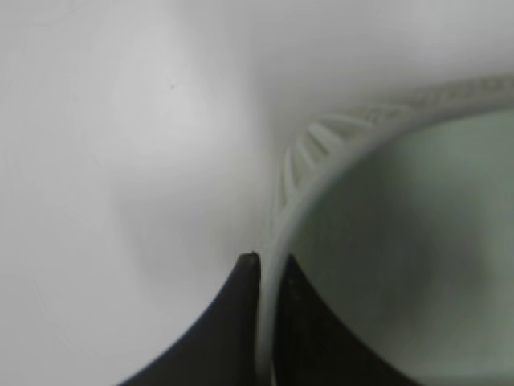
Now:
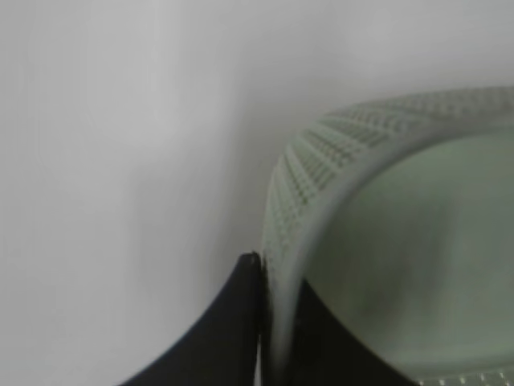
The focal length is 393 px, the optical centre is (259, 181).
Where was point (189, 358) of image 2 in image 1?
on the gripper
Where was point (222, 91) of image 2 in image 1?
[82, 228]
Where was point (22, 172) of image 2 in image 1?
out of view
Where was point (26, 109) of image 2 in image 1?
out of view
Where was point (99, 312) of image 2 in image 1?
out of view
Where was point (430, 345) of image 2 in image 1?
out of view
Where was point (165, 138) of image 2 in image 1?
[43, 290]
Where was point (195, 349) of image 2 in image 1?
on the gripper
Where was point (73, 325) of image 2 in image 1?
out of view
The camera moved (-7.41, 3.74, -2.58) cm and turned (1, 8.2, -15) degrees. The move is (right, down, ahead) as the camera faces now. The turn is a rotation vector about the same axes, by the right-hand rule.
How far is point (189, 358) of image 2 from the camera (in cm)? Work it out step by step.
Match in image 1: it moves with the camera, so can't triangulate
Estimated depth ~ 6.8 cm
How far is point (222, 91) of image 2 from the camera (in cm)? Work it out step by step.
Match in image 1: (82, 228)
Lens distortion: small
Without the rotation = (82, 228) rotated by (-1, -8.2, 15) degrees = (2, 180)
Disparity in x = 2 - 222 = -220 px
Pixels from centre = 2 - 259 = -257 px
Depth = (focal length * move right - pixels from centre * move ahead) / disparity = (393 * (-7.41) - (-257) * (-2.58)) / (-220) = (-2912.13 - 663.06) / (-220) = -3575.19 / (-220) = 16.3 cm
